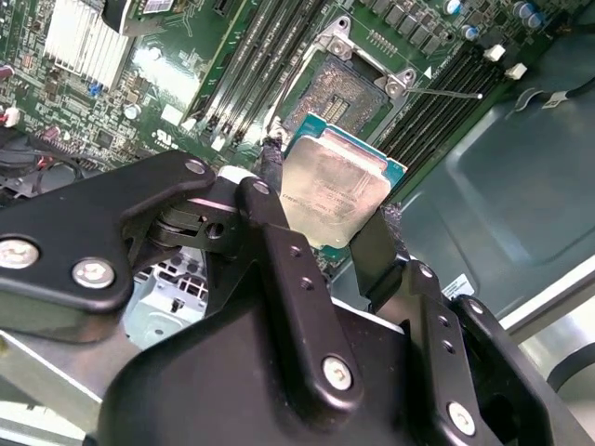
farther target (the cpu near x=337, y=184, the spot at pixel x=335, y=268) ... The spot at pixel x=335, y=268.
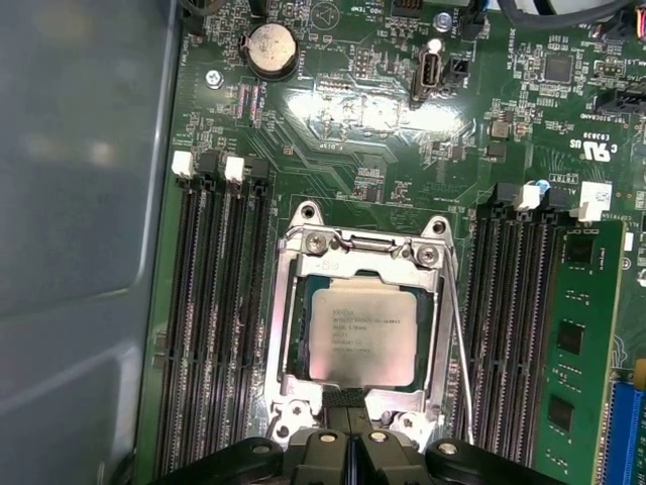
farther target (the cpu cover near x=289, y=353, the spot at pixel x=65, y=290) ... The cpu cover near x=289, y=353.
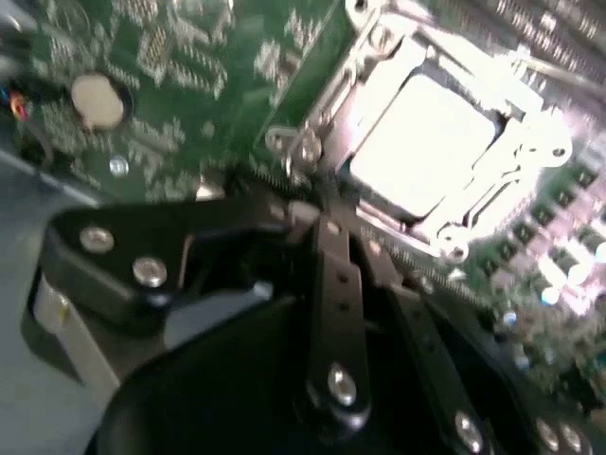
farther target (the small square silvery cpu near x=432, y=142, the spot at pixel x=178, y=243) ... The small square silvery cpu near x=432, y=142.
